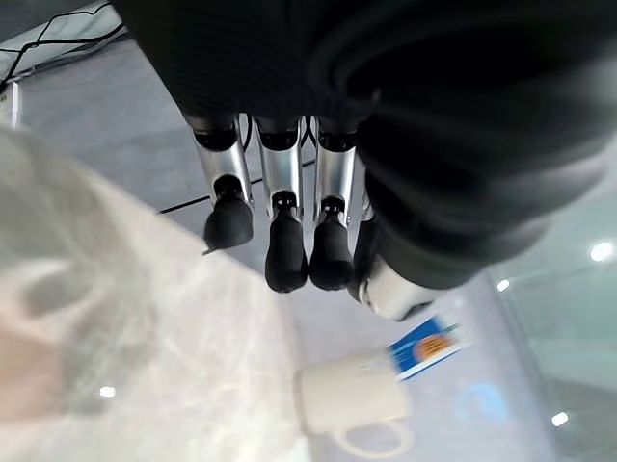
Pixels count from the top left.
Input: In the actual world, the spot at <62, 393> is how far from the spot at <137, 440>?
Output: 0.034 m
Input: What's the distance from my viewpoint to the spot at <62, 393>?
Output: 0.077 m
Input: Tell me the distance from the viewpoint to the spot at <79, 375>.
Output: 0.083 m
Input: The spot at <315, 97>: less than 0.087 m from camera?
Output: yes
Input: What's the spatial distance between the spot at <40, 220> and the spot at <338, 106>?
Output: 0.082 m
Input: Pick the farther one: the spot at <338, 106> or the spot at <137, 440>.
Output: the spot at <137, 440>
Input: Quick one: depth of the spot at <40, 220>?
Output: 0.080 m
